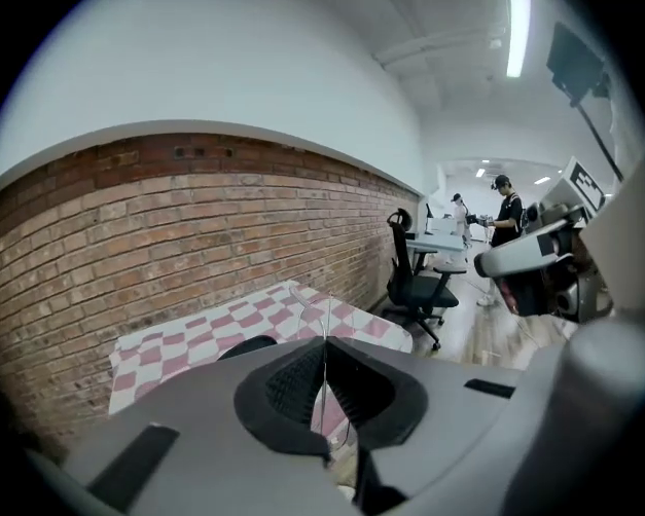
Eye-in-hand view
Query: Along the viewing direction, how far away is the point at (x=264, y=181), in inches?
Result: ~25.3 in
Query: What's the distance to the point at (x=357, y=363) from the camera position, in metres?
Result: ~0.075 m
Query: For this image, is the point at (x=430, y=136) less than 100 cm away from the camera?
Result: No
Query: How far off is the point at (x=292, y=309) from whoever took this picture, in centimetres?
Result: ~54.8 cm
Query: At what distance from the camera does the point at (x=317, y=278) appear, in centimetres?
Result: ~97.6 cm
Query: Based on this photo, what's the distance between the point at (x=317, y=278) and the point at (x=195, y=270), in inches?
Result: ~26.0 in
